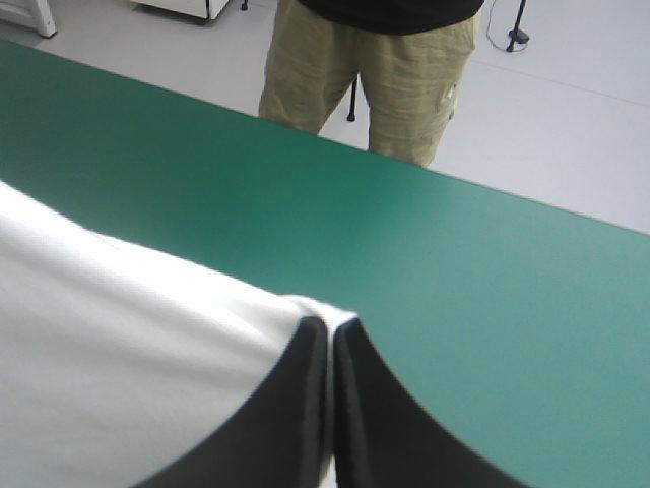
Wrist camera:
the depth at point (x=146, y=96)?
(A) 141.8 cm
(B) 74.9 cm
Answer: (B) 74.9 cm
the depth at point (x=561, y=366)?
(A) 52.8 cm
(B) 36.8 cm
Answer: (A) 52.8 cm
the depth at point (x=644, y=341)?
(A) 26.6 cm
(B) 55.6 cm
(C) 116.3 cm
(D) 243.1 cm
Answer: (B) 55.6 cm
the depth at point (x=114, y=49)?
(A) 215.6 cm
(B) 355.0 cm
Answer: (A) 215.6 cm
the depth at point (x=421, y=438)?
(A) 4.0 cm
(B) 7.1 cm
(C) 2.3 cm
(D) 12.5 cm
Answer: (B) 7.1 cm
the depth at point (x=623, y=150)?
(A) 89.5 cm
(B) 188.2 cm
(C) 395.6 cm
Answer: (B) 188.2 cm
